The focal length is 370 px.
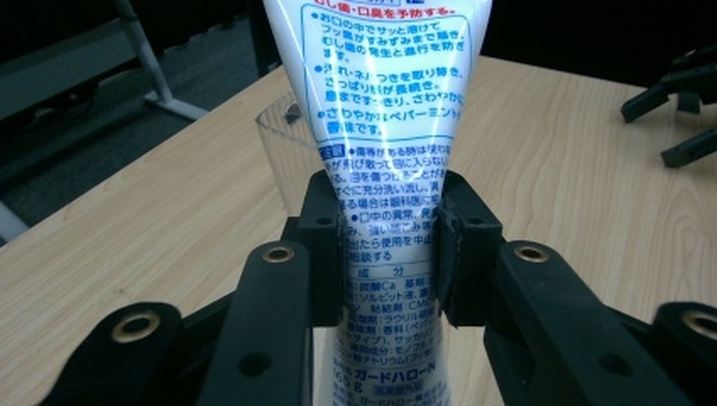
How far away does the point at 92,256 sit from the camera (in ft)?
0.970

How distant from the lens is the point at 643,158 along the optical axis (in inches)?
14.11

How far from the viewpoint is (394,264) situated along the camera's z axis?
0.297ft

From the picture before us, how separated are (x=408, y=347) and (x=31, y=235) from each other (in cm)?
36.7

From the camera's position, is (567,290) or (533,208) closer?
(567,290)

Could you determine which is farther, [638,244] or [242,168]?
[242,168]

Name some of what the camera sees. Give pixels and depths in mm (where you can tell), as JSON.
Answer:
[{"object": "clear cup", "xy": [284, 153]}, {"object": "tube", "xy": [381, 110], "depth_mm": 88}]

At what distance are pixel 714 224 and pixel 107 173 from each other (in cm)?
165.2

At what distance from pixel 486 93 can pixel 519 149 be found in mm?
113

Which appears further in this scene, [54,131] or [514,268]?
[54,131]

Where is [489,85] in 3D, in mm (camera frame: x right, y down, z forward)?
(167, -151, 468)

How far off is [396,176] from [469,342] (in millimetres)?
186

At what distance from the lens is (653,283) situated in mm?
261

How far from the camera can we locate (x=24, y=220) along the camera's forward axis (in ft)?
4.009

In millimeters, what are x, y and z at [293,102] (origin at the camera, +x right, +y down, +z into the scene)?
(-44, -67, 245)

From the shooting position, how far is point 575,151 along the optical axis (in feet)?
1.211

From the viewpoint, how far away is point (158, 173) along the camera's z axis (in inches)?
14.46

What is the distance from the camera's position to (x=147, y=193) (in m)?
0.346
